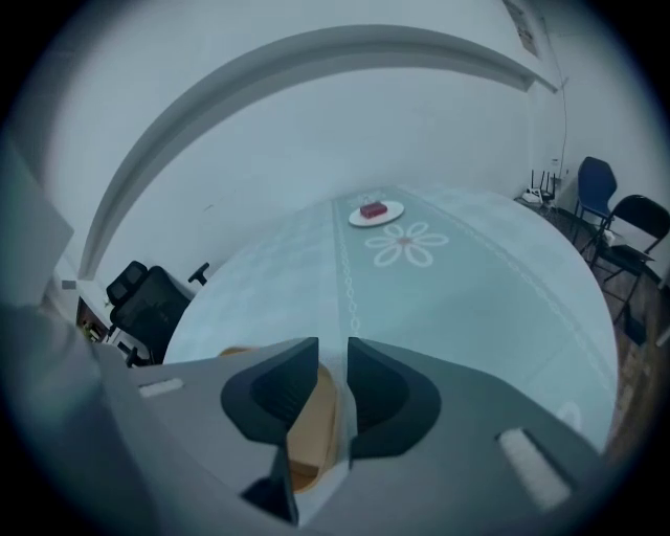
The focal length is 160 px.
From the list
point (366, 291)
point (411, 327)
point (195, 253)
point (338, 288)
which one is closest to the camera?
point (411, 327)

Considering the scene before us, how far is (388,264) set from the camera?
263 millimetres

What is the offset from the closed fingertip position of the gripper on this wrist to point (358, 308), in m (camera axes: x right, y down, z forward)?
(0.039, 0.007, 0.108)

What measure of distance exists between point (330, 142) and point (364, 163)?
7.80 inches

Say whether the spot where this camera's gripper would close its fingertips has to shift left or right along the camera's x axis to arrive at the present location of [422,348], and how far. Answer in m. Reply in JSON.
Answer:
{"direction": "right", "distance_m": 0.098}

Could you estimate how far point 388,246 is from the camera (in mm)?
301

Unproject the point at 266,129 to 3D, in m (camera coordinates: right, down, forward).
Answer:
(-0.315, -0.619, 0.553)

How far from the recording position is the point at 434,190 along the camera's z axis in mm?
460

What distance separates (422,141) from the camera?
66.4 cm

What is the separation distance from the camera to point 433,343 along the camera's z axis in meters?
0.141

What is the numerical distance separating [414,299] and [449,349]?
76 millimetres

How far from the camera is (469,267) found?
0.194 meters

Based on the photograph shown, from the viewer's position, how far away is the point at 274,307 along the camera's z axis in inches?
10.63

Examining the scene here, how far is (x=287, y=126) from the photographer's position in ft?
1.849

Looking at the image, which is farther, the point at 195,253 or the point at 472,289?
the point at 195,253

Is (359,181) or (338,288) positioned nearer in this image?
(338,288)

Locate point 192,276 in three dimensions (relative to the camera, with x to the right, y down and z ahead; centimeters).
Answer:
(-81.6, 6.7, 71.6)

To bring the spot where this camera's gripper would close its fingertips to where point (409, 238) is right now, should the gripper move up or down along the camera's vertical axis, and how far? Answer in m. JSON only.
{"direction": "up", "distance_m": 0.107}

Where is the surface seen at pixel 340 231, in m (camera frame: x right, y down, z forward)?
(0.014, -0.091, 0.423)

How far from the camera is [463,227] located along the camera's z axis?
0.868 ft

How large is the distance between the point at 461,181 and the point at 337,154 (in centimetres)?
82.6

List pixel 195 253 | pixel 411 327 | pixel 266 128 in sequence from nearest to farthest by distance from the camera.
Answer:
pixel 411 327
pixel 266 128
pixel 195 253

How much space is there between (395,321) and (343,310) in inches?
2.87

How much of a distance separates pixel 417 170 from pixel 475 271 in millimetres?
823

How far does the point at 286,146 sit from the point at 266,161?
0.119 meters

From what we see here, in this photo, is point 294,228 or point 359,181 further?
point 359,181

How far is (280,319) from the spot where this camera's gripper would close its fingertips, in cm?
16.3
